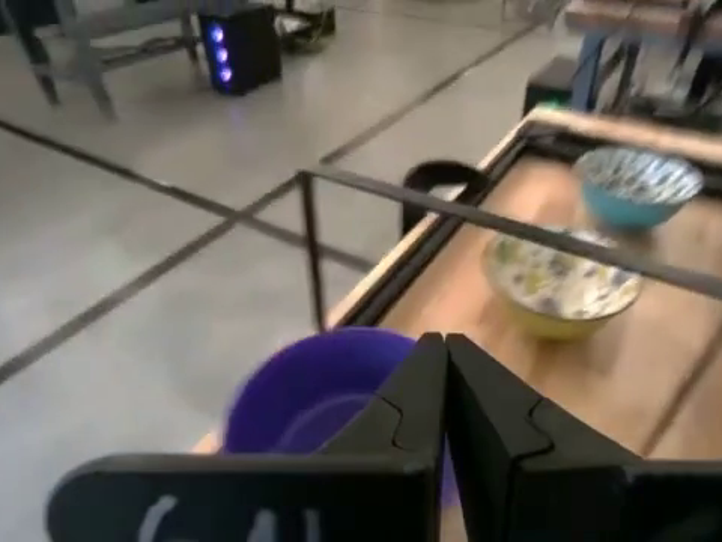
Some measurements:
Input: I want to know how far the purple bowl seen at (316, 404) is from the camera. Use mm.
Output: About 277 millimetres.
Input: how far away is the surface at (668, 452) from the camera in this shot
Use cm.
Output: About 30.3 centimetres.
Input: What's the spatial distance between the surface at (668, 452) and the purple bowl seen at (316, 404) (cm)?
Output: About 23.5 centimetres.
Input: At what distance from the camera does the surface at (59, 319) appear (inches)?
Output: About 67.2 inches.
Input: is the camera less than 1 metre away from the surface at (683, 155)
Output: Yep.
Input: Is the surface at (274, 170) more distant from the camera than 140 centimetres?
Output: Yep.
